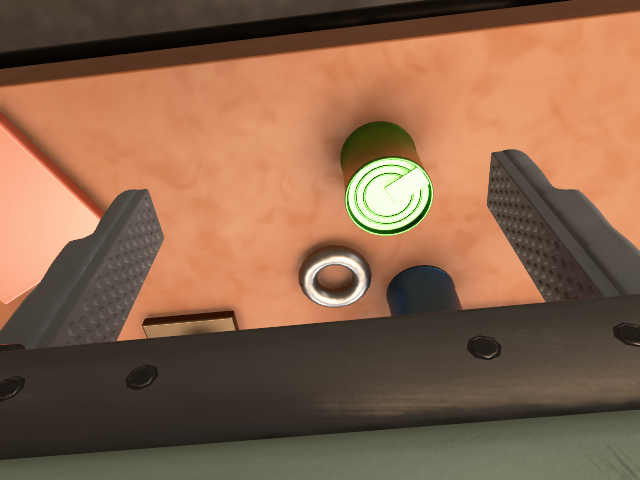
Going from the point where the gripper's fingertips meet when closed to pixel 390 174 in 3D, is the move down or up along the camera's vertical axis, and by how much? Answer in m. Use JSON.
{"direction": "up", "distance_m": 0.024}

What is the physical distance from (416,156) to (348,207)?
5.3 cm

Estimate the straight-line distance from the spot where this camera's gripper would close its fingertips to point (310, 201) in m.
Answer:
0.203

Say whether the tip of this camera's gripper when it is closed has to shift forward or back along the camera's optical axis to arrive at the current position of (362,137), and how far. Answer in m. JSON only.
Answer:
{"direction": "forward", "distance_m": 0.156}

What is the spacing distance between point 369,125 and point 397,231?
0.077m

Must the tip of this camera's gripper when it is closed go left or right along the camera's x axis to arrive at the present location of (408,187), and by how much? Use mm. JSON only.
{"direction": "right", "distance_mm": 53}

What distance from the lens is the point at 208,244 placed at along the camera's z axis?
386 mm

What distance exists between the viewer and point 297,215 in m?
0.372

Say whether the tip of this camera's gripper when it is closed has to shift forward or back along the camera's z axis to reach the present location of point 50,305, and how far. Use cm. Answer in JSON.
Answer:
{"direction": "back", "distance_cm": 5.3}

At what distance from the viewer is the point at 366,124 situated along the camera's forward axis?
0.331m

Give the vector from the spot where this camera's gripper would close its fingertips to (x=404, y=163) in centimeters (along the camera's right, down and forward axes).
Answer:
(5.0, -3.0, 12.3)

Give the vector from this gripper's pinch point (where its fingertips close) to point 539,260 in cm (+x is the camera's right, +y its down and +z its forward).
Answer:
(5.6, 2.0, -3.9)

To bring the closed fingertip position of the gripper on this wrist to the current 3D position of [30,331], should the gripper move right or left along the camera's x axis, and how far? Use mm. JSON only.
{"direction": "left", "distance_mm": 61}

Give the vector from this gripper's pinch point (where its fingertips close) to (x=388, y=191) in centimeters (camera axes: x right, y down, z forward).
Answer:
(4.1, -1.5, 13.1)

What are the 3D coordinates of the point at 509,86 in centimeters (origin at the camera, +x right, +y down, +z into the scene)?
(12.4, -10.1, 32.0)

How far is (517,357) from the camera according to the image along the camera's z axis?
6.8 cm

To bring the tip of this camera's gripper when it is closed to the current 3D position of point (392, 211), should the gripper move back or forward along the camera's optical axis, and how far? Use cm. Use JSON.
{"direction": "forward", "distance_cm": 14.1}

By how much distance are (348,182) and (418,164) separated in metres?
0.042

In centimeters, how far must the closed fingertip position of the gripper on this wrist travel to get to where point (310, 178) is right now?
19.4

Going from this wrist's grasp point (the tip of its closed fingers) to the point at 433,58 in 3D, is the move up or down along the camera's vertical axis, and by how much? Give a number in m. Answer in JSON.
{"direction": "up", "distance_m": 0.101}
